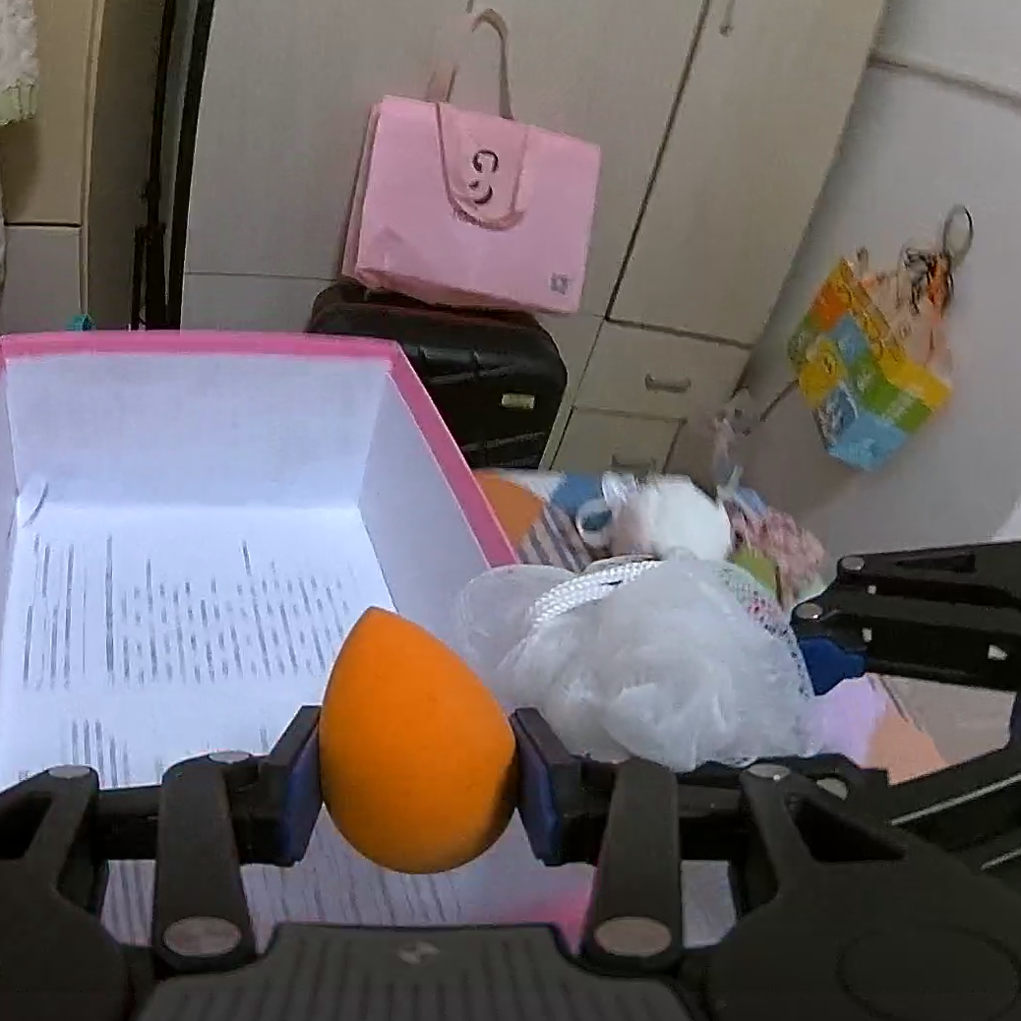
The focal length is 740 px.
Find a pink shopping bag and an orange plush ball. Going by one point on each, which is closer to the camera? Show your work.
Pink shopping bag: pixel (472, 210), depth ≈ 89.1 cm
Orange plush ball: pixel (412, 738), depth ≈ 12.0 cm
Comparison: 12.0 < 89.1
Answer: orange plush ball
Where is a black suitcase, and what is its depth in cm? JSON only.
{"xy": [494, 374], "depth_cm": 94.8}
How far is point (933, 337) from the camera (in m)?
0.820
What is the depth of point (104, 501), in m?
0.380
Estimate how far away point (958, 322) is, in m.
0.789
